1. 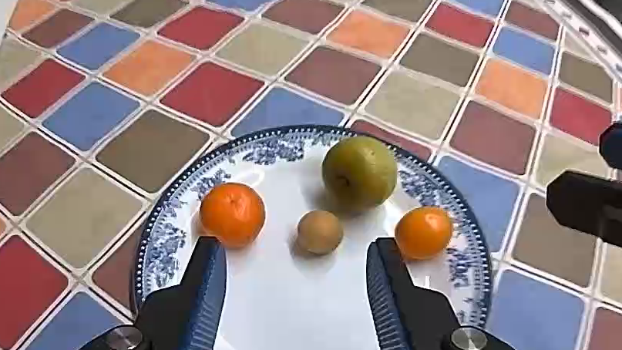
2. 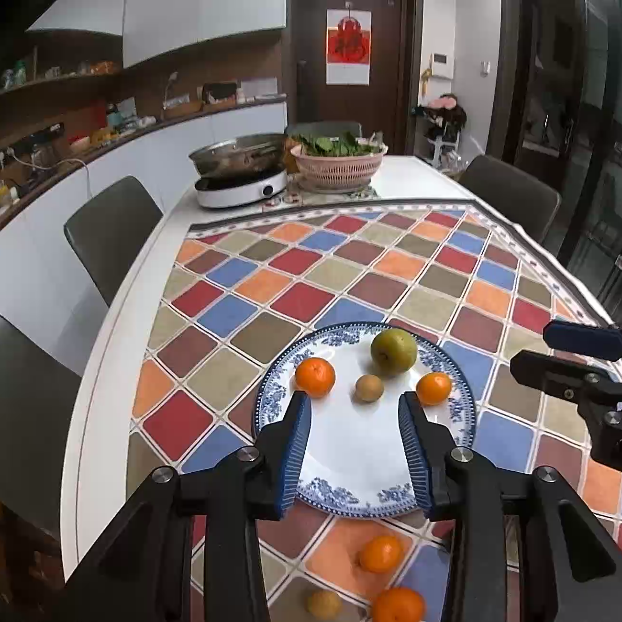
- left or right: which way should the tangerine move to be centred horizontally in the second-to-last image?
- Left
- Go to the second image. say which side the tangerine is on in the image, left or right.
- Right
